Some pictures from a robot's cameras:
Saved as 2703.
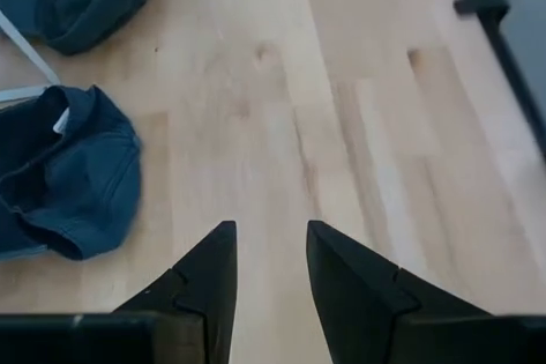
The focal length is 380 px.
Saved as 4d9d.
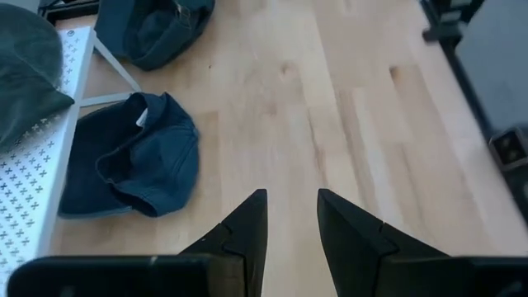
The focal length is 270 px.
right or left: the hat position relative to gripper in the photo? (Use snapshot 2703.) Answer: left
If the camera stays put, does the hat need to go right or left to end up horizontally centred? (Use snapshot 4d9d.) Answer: right
